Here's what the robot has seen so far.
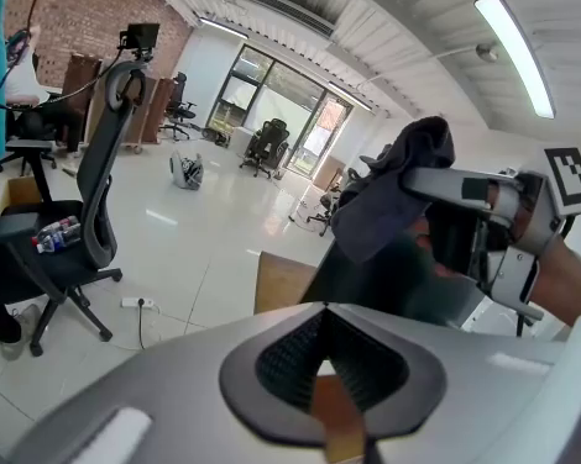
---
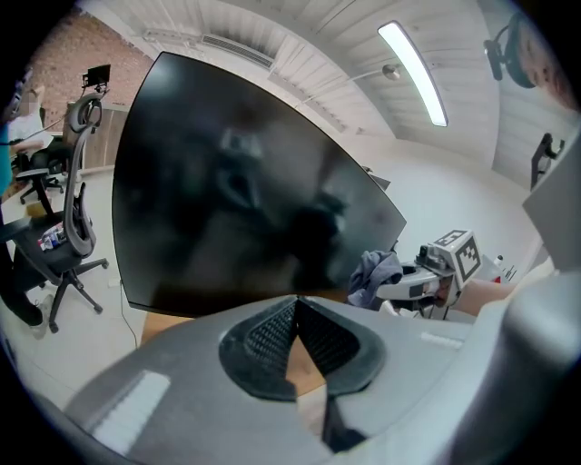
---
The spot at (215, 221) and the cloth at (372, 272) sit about 0.21 meters from each other.
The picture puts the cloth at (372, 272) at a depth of 0.17 meters.
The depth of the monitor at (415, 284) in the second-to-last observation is 0.26 meters.
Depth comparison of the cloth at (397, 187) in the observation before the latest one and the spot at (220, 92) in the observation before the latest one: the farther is the spot at (220, 92) in the observation before the latest one.
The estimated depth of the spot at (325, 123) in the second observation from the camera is 3.41 meters.
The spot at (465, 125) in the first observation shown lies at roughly 1.88 meters from the camera.
